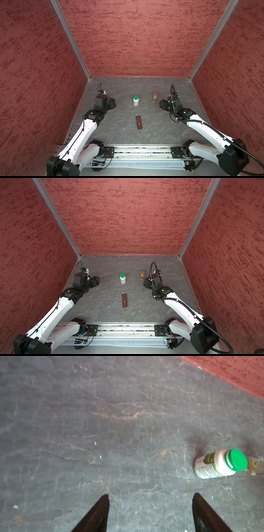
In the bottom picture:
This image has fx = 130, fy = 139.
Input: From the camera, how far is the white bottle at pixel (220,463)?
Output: Around 10 inches.
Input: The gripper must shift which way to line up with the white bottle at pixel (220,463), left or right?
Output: For the white bottle at pixel (220,463), it's right.
